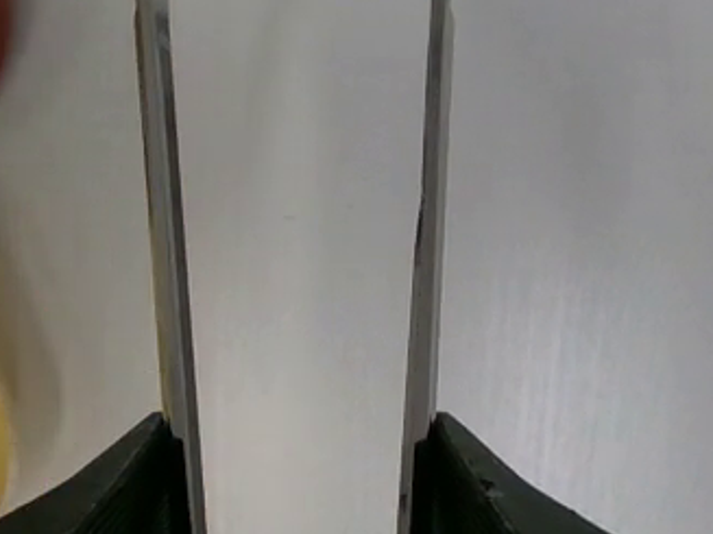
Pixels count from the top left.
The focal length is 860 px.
**Question:** depth of pixel (x=500, y=195)
**Answer:** 30.9 centimeters.

**Question:** Depth reading at pixel (x=16, y=317)?
**Answer:** 31.0 centimeters.

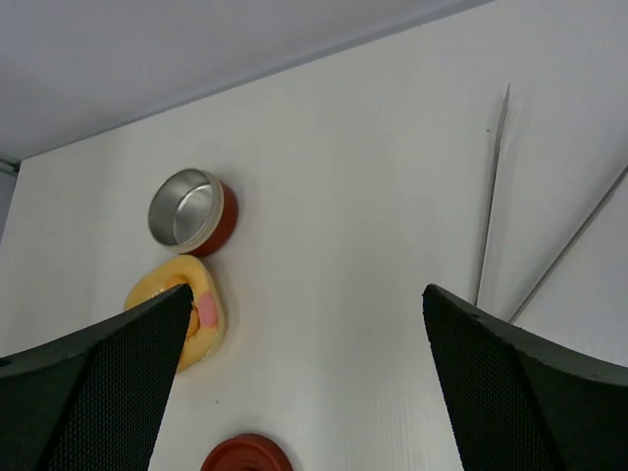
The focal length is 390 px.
**Question:** depth of pixel (x=150, y=62)
**Answer:** 57.6 centimeters.

**Question:** Depth reading at pixel (x=418, y=139)?
**Answer:** 44.9 centimeters.

